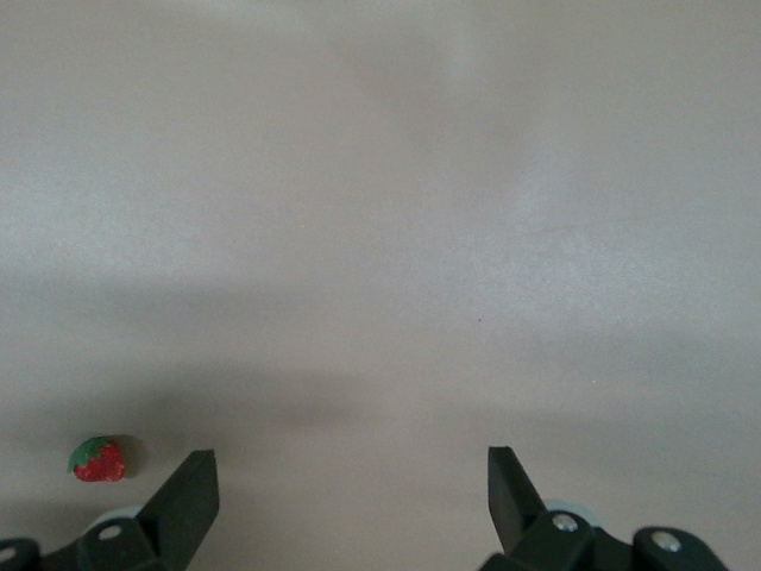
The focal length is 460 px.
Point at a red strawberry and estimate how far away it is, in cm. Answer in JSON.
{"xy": [96, 460], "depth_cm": 32.1}
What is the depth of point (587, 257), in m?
0.359
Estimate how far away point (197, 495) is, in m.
0.134
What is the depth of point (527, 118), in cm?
35.5
